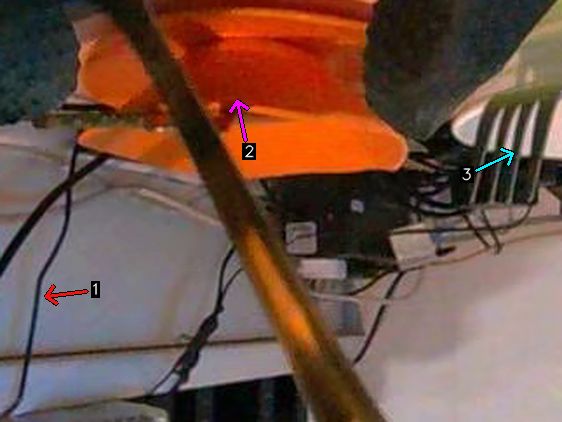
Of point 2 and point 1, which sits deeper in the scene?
Point 1.
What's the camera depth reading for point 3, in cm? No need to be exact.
33 centimeters.
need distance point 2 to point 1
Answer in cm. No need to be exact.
27 centimeters.
